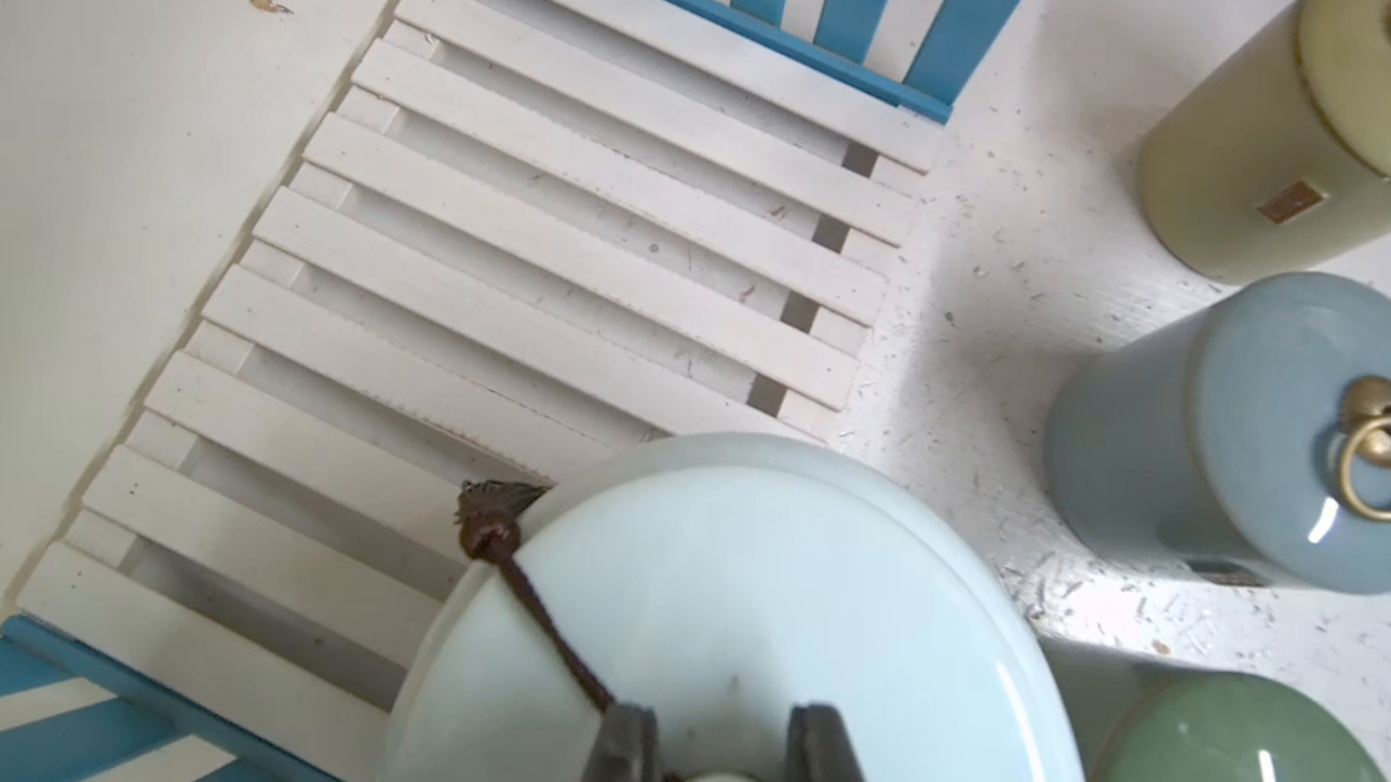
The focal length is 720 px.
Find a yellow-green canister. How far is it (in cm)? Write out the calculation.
Location: (1369, 113)
Edges: (1288, 8), (1385, 233)
Span in pixels = sqrt((1385 - 1288)**2 + (233 - 8)**2) = 245 px
True span ~ 7.5 cm
Distance from the camera = focal length * true span / span in pixels = 720 * 7.5 / 245 = 22.0 cm
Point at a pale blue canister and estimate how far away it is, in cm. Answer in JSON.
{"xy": [1261, 447], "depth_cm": 18.2}
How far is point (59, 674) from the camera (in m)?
0.212
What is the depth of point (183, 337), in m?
0.257
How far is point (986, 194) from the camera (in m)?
0.295
